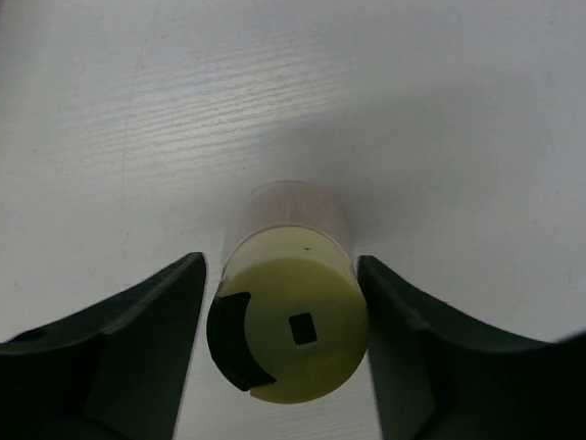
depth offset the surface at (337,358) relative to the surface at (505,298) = -0.112 metres
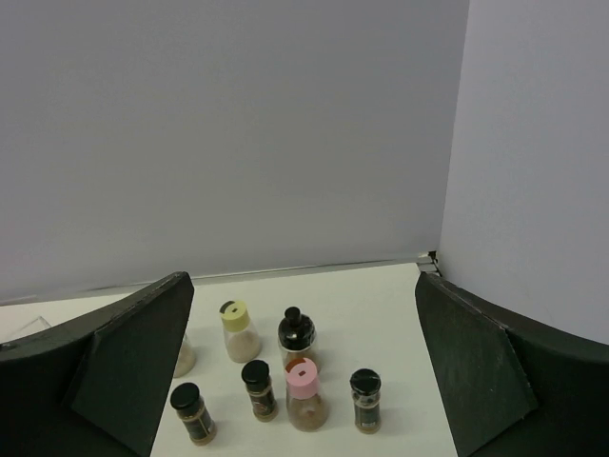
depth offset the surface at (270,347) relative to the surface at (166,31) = 0.114 metres
